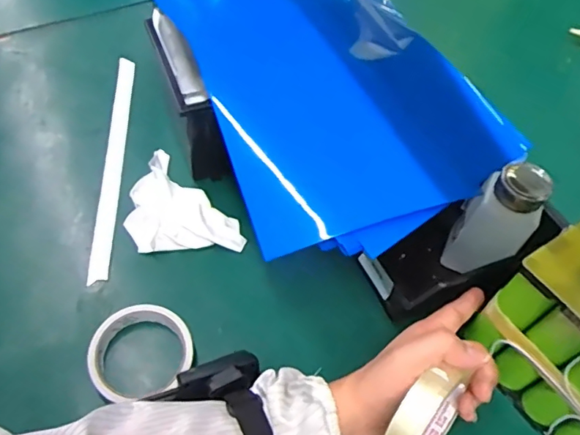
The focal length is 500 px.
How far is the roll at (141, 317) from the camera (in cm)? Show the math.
Edge pixels: (89, 377), (184, 322)
Actual size ≈ 10.1 cm
Size in pixels = √((184 − 89)² + (377 − 322)²) = 110 px
Distance from the camera = focal length × actual size ÷ size in pixels = 500 × 10.1 ÷ 110 = 45.9 cm
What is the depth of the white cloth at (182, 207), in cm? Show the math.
Edge pixels: (122, 224), (240, 225)
Actual size ≈ 12.7 cm
Size in pixels = √((240 − 122)² + (225 − 224)²) = 118 px
Distance from the camera = focal length × actual size ÷ size in pixels = 500 × 12.7 ÷ 118 = 53.8 cm
